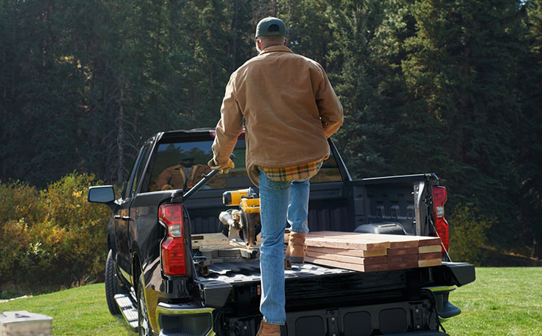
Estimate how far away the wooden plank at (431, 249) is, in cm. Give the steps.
Edges: (418, 250), (441, 248)
Actual size: about 16.6 cm
Size in pixels = sqrt((441 - 418)^2 + (250 - 248)^2) = 23 px
Focal length: about 660 px
Depth = focal length * actual size / size in pixels = 660 * 16.6 / 23 = 476.3 cm
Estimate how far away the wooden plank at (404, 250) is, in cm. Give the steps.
Edges: (387, 252), (418, 250)
Actual size: about 21.6 cm
Size in pixels = sqrt((418 - 387)^2 + (252 - 250)^2) = 31 px
Depth = focal length * actual size / size in pixels = 660 * 21.6 / 31 = 459.9 cm
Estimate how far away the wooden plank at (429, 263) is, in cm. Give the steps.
Edges: (418, 264), (441, 262)
Actual size: about 16.7 cm
Size in pixels = sqrt((441 - 418)^2 + (264 - 262)^2) = 23 px
Depth = focal length * actual size / size in pixels = 660 * 16.7 / 23 = 479.2 cm
